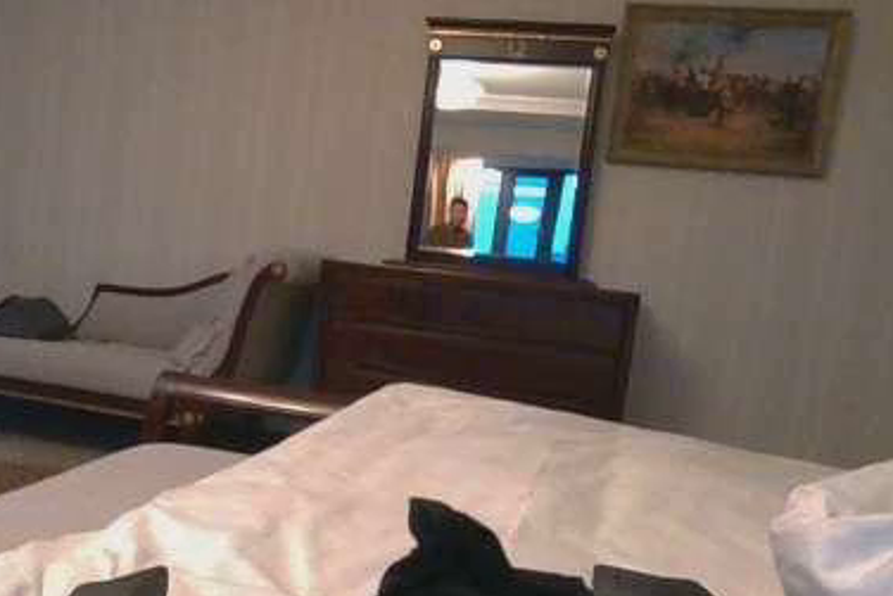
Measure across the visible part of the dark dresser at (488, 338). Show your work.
Real size ≈ 110.3 cm
Opposite edges: (322, 323), (629, 352)
Size in pixels = √((629 − 322)² + (352 − 323)²) = 308 px
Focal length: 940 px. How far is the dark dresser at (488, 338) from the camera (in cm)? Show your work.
Depth = focal length × real size / size in pixels = 940 × 110.3 / 308 = 336.6 cm
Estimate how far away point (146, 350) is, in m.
3.90
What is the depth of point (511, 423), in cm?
164.7
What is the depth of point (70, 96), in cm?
423.4
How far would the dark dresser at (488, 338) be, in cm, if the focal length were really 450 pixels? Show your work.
Depth = focal length × real size / size in pixels = 450 × 110.3 / 308 = 161.2 cm
